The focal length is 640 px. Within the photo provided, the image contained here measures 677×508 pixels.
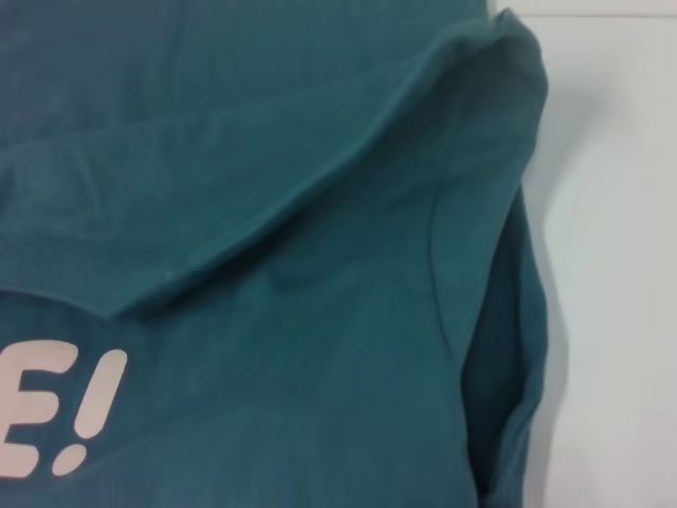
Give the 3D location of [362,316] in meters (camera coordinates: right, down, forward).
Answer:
(0.007, 0.024, 0.250)

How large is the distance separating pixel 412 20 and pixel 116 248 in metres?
0.182

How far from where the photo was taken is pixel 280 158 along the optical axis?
0.284 metres

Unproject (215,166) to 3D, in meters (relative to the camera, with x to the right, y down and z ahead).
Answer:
(-0.057, -0.039, 0.284)

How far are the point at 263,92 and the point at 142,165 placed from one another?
72 millimetres

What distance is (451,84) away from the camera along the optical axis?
0.263 metres

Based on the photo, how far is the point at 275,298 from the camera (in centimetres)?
26.0

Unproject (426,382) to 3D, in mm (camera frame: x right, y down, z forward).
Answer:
(30, 46, 232)

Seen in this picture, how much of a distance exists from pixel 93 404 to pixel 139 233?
73mm

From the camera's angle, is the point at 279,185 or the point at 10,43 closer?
the point at 279,185

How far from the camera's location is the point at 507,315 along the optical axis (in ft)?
0.803

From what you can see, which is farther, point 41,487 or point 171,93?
point 171,93

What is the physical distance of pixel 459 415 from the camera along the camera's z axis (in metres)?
0.226

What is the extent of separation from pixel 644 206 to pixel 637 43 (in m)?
0.089

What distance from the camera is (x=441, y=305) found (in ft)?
0.810

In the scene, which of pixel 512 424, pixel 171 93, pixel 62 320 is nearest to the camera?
pixel 512 424

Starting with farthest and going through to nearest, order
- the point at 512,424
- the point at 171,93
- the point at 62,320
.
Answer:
the point at 171,93 → the point at 62,320 → the point at 512,424

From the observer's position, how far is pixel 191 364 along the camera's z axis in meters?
0.252

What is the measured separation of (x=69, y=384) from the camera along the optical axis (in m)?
0.259

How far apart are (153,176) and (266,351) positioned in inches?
3.77

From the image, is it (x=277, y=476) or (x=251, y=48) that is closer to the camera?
(x=277, y=476)

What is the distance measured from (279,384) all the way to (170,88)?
0.173 metres

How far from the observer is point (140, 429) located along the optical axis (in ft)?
0.802
